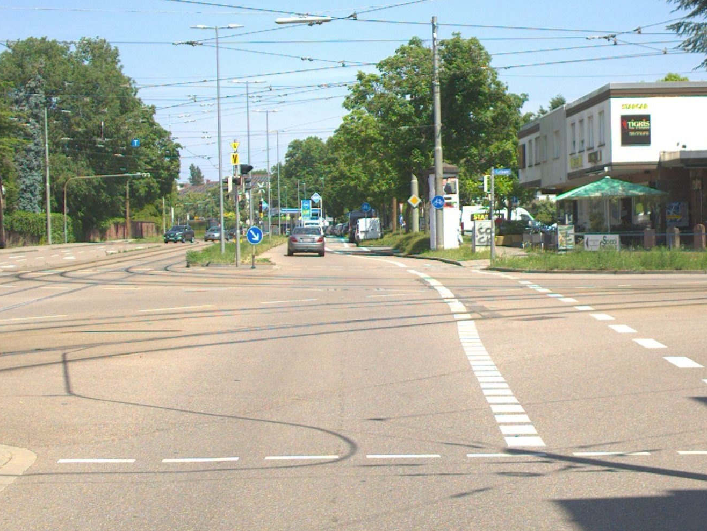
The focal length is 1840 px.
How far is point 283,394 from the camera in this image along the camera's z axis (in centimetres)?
1622

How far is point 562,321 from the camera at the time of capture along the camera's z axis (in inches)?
1058

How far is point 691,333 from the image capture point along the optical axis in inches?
935

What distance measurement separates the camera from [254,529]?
9.33 m

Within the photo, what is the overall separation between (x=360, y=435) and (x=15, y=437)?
2.52 metres

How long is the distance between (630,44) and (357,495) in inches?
1215

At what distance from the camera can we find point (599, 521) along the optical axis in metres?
9.48

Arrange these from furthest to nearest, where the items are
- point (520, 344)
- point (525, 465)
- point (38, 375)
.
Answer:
point (520, 344), point (38, 375), point (525, 465)

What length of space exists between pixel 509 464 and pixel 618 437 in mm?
1624

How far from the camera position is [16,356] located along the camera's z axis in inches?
837

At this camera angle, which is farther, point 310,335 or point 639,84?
point 639,84

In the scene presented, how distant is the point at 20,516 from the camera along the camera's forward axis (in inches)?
389

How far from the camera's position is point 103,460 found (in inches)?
469

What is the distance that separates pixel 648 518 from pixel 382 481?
200cm

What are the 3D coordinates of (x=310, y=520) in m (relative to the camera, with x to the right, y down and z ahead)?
(-0.22, 1.31, 9.53)

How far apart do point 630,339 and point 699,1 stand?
47.0 metres

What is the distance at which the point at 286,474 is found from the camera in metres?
11.4

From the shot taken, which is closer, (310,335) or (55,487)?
(55,487)

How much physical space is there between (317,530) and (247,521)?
1.50 ft

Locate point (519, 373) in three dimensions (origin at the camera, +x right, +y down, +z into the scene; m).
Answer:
(1.67, 1.07, 18.48)

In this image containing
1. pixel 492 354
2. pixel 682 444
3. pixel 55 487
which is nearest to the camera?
pixel 55 487

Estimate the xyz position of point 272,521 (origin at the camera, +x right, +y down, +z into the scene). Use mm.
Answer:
(-421, 1321, 9608)
